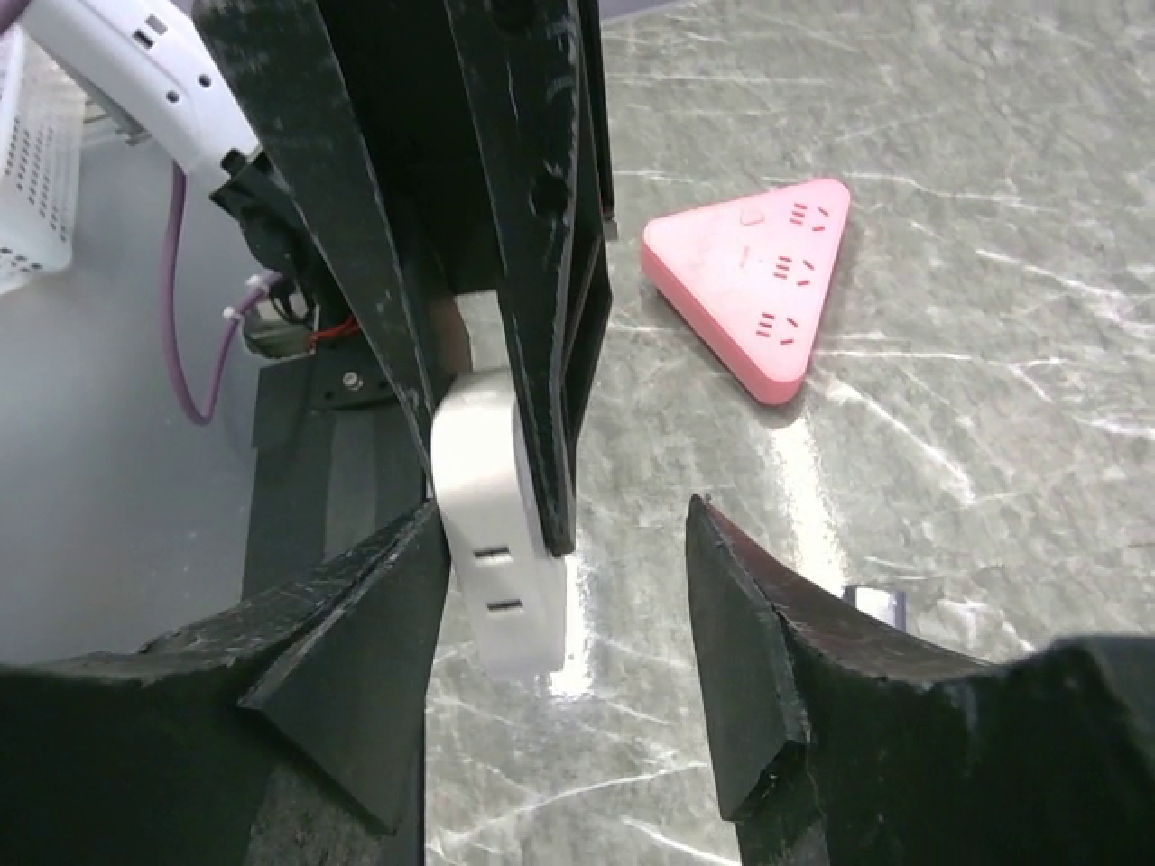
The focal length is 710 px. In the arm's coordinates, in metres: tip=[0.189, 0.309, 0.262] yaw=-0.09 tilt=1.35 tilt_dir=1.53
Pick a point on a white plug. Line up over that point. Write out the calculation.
White plug: at (511, 581)
Where the gripper would land: (683, 680)
Offset right in the picture ≈ -0.015 m
Offset up in the picture ≈ -0.010 m, after correcting for the viewing angle (in raw pixels, the point is above the landing spot)
Picture right, in the arm's axes = (cos(yaw), sin(yaw)) = (cos(-0.09), sin(-0.09)) = (0.996, -0.090)
Picture up, in the arm's axes = (-sin(yaw), cos(yaw)) = (0.090, 0.996)
Move = offset right × picture right + offset up × picture up = -0.015 × (0.996, -0.090) + (-0.010) × (0.090, 0.996) = (-0.016, -0.009) m
Goal = tip + move = (0.189, 0.309) + (-0.016, -0.009) = (0.173, 0.300) m
Distance to move = √((-0.016)² + (-0.009)²) = 0.018 m
Lined up before moving (within 0.02 m)? 0.018 < 0.02, so yes
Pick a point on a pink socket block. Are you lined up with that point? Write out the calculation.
Pink socket block: at (744, 266)
Where the gripper would land: (683, 680)
Offset right in the picture ≈ 0.053 m
Offset up in the picture ≈ 0.230 m
Picture right, in the arm's axes = (cos(yaw), sin(yaw)) = (cos(-0.09), sin(-0.09)) = (0.996, -0.090)
Picture up, in the arm's axes = (-sin(yaw), cos(yaw)) = (0.090, 0.996)
Move = offset right × picture right + offset up × picture up = 0.053 × (0.996, -0.090) + 0.230 × (0.090, 0.996) = (0.073, 0.224) m
Goal = tip + move = (0.189, 0.309) + (0.073, 0.224) = (0.262, 0.533) m
Distance to move = √(0.073² + 0.224²) = 0.236 m
Lined up (within 0.02 m)? 0.236 ≥ 0.02, so no
